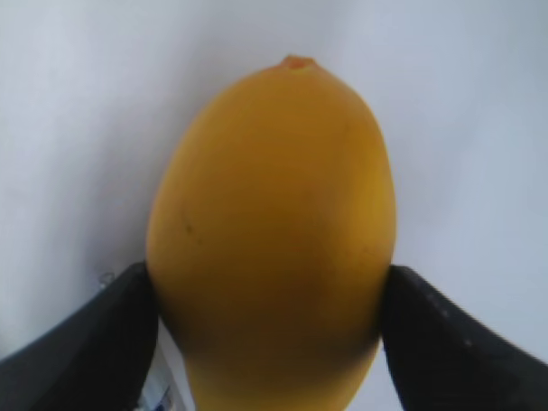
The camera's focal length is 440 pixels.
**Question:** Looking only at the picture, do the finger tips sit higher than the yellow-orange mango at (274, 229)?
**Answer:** no

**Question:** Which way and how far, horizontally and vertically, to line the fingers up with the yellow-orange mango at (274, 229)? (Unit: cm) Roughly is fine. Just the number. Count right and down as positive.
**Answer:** (0, -3)

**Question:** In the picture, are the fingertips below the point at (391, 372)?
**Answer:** no

